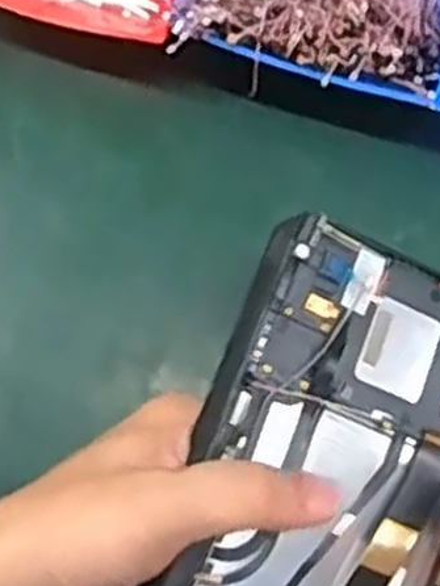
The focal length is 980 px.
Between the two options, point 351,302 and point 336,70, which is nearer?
point 351,302

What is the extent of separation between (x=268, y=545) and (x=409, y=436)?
6.5 centimetres

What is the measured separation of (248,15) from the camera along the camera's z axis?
0.404 metres

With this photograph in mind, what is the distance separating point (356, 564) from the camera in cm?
33.2

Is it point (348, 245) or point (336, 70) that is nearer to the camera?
point (348, 245)

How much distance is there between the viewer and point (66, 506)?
0.315 metres

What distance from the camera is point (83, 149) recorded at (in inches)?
17.59

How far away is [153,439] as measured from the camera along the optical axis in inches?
13.32

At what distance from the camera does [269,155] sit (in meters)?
0.446

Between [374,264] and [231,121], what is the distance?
0.438 feet

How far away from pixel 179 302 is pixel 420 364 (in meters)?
0.117

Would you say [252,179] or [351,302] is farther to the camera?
[252,179]

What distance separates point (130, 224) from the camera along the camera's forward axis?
17.13 inches

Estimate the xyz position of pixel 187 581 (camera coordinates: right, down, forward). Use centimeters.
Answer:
(-1.0, 9.3, 31.7)

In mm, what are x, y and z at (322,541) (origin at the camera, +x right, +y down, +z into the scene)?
(35, 85, 333)

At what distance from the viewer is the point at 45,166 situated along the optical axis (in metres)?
0.446

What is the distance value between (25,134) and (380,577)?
251 millimetres

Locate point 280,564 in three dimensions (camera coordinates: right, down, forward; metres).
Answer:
(0.020, 0.091, 0.328)

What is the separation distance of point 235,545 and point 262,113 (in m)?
0.212

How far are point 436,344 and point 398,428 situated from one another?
3.4 centimetres

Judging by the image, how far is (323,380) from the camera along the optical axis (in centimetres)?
33.7
